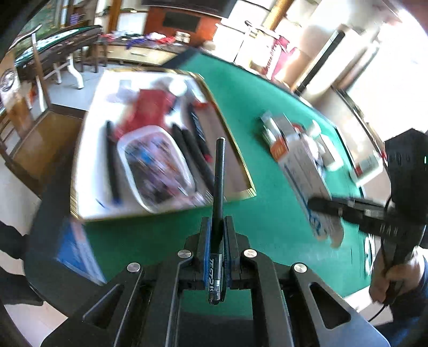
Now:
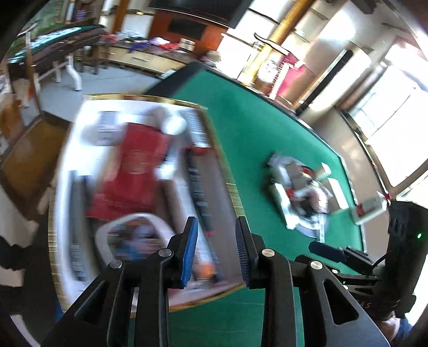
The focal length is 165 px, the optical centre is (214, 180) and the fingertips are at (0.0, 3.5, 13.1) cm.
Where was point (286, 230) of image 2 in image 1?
[278, 166]
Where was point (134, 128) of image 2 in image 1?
[145, 91]
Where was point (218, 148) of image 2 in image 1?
[216, 105]
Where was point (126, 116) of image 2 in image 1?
[138, 83]
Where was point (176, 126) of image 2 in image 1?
[180, 89]
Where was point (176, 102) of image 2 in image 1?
[179, 72]
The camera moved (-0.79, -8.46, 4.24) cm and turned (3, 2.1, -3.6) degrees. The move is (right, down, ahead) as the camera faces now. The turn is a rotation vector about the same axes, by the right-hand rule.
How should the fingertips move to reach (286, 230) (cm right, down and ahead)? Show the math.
Match in image 1: (278, 166)
Lens distortion: too large to triangulate
Estimated depth ≈ 28.1 cm
Right of the camera ≈ 13.6 cm
Down from the camera ≈ 9.4 cm
From the fingertips = (right, down, depth) - fingertips = (13.6, 9.4, 28.1) - (0.0, 3.5, 13.1) = (13.6, 5.9, 15.0) cm
Between the fingers? no
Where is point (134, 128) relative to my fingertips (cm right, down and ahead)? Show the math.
Match in image 1: (145, 91)
Lens distortion: too large to triangulate
Estimated depth ≈ 22.0 cm
Right of the camera ≈ -12.3 cm
Down from the camera ≈ -8.0 cm
From the fingertips = (right, down, depth) - fingertips = (-12.3, -8.0, 22.0) - (0.0, 3.5, 13.1) = (-12.3, -11.5, 8.9) cm
Between the fingers? no
